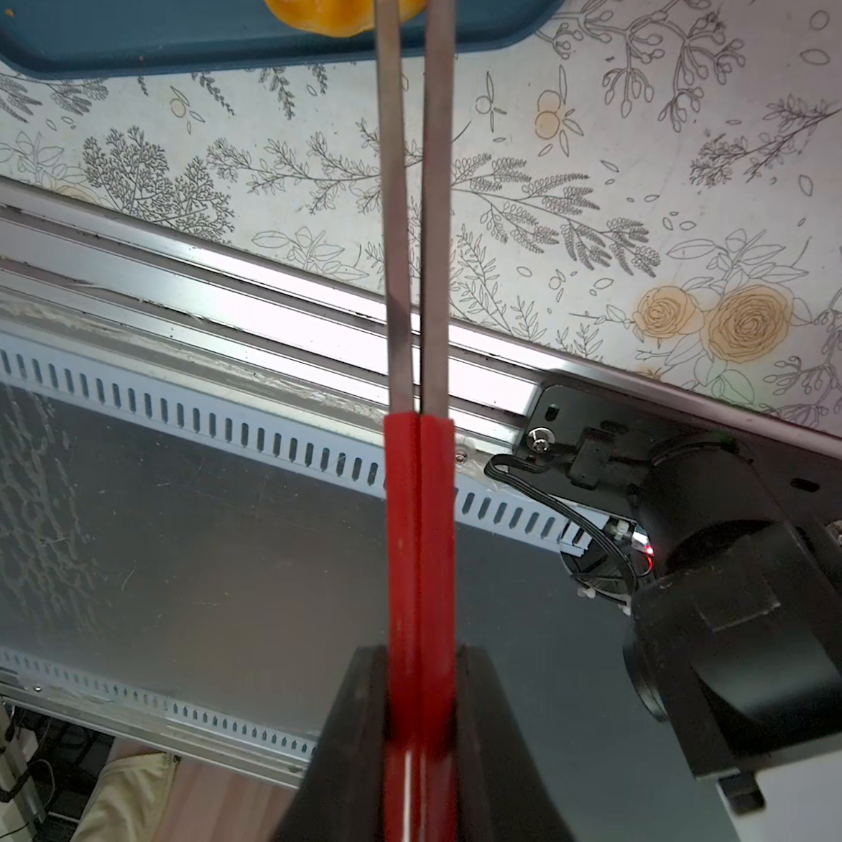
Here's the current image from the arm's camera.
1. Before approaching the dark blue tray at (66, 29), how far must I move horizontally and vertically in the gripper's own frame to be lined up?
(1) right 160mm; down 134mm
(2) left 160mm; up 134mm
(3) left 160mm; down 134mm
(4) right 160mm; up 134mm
(2) left 160mm; up 134mm
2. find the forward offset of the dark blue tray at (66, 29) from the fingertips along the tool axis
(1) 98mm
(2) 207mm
(2) 207mm
